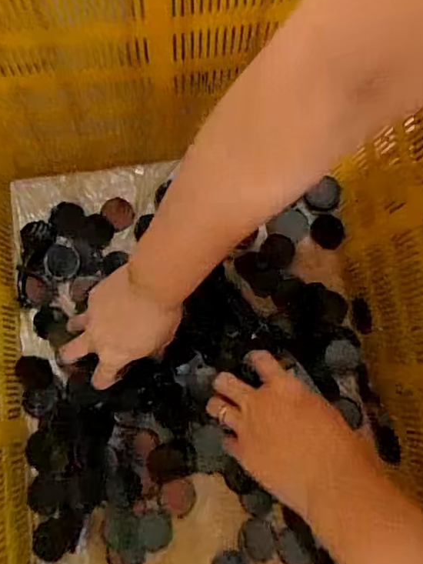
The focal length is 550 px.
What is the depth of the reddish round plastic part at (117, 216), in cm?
57.8
